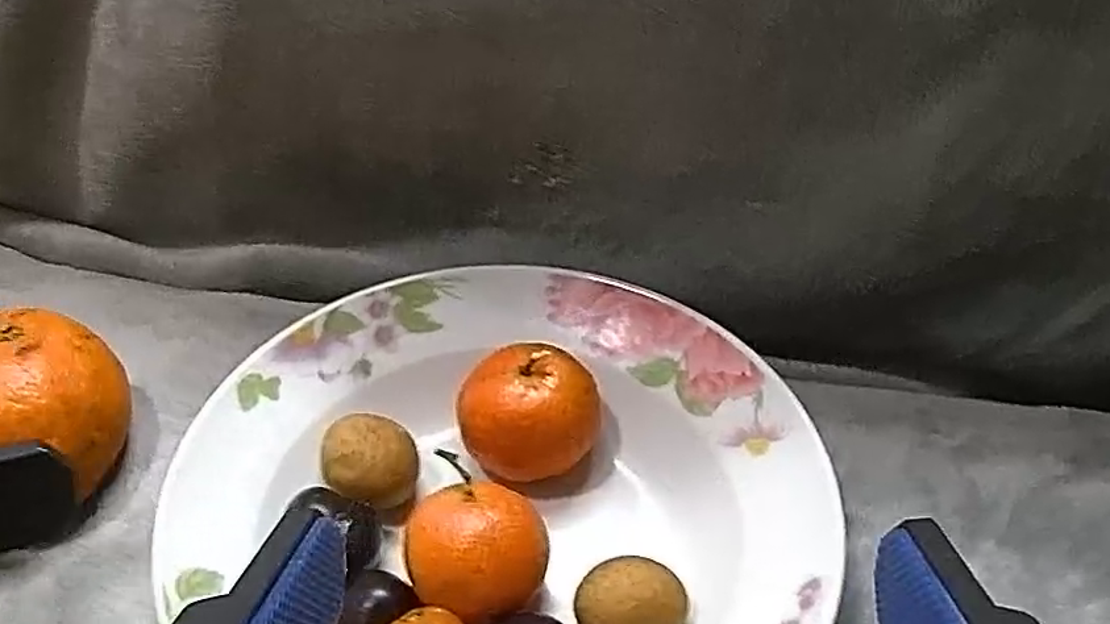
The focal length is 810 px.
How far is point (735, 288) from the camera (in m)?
0.266
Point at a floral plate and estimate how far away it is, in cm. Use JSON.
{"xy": [703, 474], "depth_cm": 22.4}
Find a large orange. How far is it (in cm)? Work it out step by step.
Location: (528, 402)
Endpoints: (460, 429), (598, 394)
Size in the image = √((598 - 460)² + (429 - 394)²) = 142 px
Physical size ≈ 3.9 cm
Distance from the camera = focal length × physical size / size in the image = 810 × 3.9 / 142 = 22.2 cm
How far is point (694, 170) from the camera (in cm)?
24.6
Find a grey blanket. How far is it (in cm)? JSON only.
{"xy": [894, 70], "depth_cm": 20.8}
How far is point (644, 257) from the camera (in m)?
0.271
